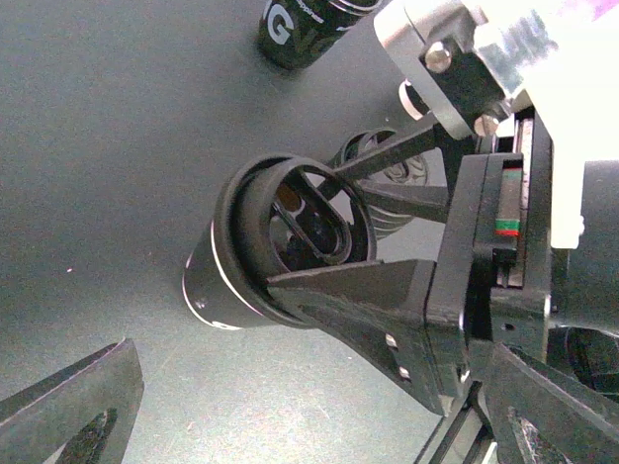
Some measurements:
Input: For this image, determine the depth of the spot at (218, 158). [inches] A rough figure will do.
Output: The depth is 12in.
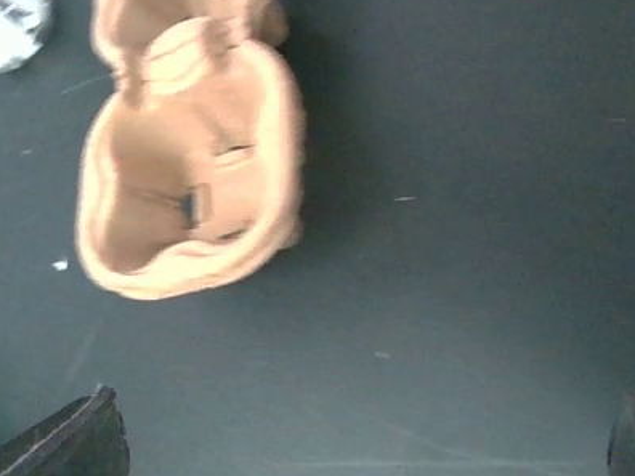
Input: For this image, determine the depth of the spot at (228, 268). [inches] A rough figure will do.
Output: The depth is 9in.
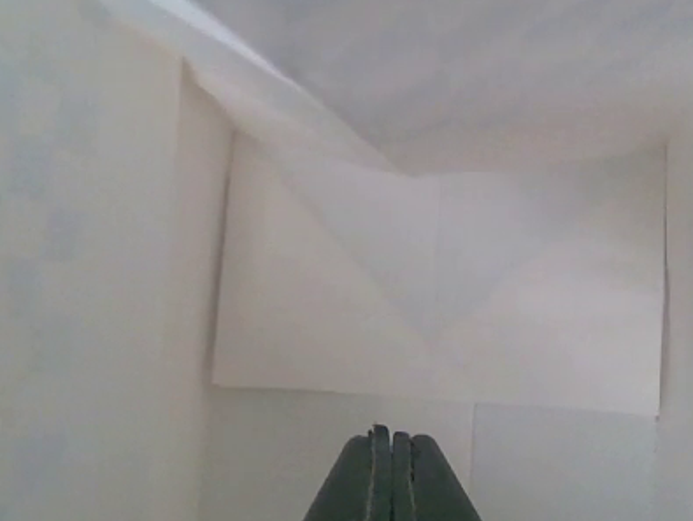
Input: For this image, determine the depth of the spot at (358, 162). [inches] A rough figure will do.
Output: The depth is 10in.
